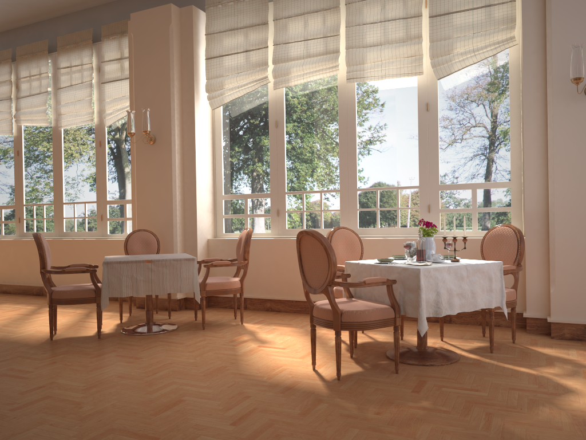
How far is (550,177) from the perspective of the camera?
4087 mm

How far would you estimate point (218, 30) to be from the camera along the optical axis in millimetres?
5774

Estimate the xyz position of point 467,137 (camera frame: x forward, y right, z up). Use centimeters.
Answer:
(482, 165, 84)

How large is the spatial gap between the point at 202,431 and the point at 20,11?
7044 millimetres

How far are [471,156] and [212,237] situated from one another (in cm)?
302

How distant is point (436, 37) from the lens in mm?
4725

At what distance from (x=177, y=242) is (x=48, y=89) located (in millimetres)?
3446

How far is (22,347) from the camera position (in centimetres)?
412

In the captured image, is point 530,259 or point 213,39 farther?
point 213,39

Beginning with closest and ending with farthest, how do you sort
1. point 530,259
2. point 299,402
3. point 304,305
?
point 299,402
point 530,259
point 304,305

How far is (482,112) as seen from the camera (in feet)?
15.6

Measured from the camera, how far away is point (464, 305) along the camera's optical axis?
3.30 m

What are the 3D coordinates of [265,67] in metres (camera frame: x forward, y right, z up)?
(5.51, -0.30, 1.72)

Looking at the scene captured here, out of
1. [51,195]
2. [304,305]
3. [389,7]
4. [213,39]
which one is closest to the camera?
[389,7]

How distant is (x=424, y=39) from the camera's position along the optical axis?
4971 millimetres

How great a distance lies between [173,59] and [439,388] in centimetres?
452

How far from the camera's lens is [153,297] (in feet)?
19.1

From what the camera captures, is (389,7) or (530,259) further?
(389,7)

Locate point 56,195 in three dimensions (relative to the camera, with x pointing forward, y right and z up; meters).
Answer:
(7.23, -3.36, 0.44)

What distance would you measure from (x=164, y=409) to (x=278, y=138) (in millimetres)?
3622

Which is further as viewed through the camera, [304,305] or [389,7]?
[304,305]

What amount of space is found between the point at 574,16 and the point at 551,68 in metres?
0.42

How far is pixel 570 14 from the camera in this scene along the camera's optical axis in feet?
13.1
